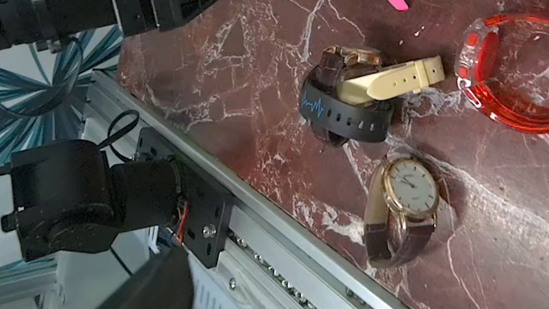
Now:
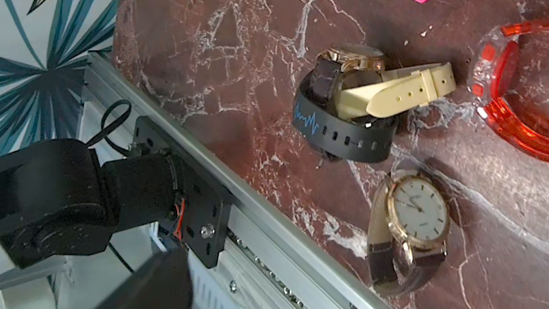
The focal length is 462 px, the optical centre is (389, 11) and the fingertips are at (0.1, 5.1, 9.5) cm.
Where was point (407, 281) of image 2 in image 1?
[399, 256]
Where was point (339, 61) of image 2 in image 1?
[342, 54]
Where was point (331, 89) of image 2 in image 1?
[335, 78]
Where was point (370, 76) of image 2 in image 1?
[369, 69]
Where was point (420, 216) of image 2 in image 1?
[413, 192]
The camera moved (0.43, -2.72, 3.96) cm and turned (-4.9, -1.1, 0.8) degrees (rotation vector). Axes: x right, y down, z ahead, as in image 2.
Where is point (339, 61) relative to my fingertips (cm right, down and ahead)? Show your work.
In image 1: (342, 54)
Lens distortion: small
Corrected for the turn = (342, 54) rotated by (4.9, 1.1, -0.8) degrees = (351, 15)
Shift in y = 15 - 61 = -46 px
Pixels from centre = 15 - 11 = 4 px
Depth = (focal length · move down - pixels from centre · move ahead) / shift = (462 · (-2.72) - 4 · 3.96) / (-46) = (-1256.64 - 15.84) / (-46) = -1272.48 / (-46) = 27.7 cm
Right of the camera ≈ -3.0 cm
Down from the camera ≈ 2.8 cm
From the fingertips = (right, down, depth) - fingertips = (-3.0, 2.8, 27.7) - (0.1, 5.1, 9.5) = (-3.1, -2.3, 18.2) cm
Between the fingers? no
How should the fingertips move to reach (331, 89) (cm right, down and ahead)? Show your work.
In image 1: (335, 78)
Lens distortion: small
Corrected for the turn = (335, 78) rotated by (4.9, 1.1, -0.8) degrees = (345, 39)
Shift in y = 39 - 89 = -50 px
Pixels from centre = 39 - 11 = 28 px
Depth = (focal length · move down - pixels from centre · move ahead) / shift = (462 · (-2.72) - 28 · 3.96) / (-50) = (-1256.64 - 110.88) / (-50) = -1367.52 / (-50) = 27.4 cm
Right of the camera ≈ -3.4 cm
Down from the camera ≈ 4.3 cm
From the fingertips = (right, down, depth) - fingertips = (-3.4, 4.3, 27.4) - (0.1, 5.1, 9.5) = (-3.5, -0.8, 17.9) cm
Between the fingers? no
